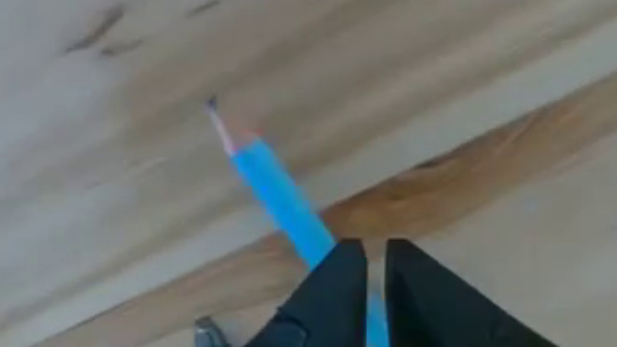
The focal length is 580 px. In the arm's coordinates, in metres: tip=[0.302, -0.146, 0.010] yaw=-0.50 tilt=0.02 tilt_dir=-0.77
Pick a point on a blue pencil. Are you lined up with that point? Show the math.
Blue pencil: at (279, 192)
Going straight down, the gripper lands at: (376, 247)
Offset right in the image ~ -0.018 m
Offset up in the image ~ 0.013 m
Image right, in the arm's axes = (cos(yaw), sin(yaw)) = (cos(-0.50), sin(-0.50)) = (0.878, -0.479)
Image up, in the arm's axes = (-sin(yaw), cos(yaw)) = (0.479, 0.878)
Move = offset right * image right + offset up * image up = -0.018 * (0.878, -0.479) + 0.013 * (0.479, 0.878) = (-0.010, 0.020) m
New position = tip + move = (0.302, -0.146) + (-0.010, 0.020) = (0.292, -0.126) m
Length of the move = sqrt((-0.010)**2 + 0.020**2) = 0.022 m
Lined up (within 0.02 m)? 0.022 >= 0.02, so no
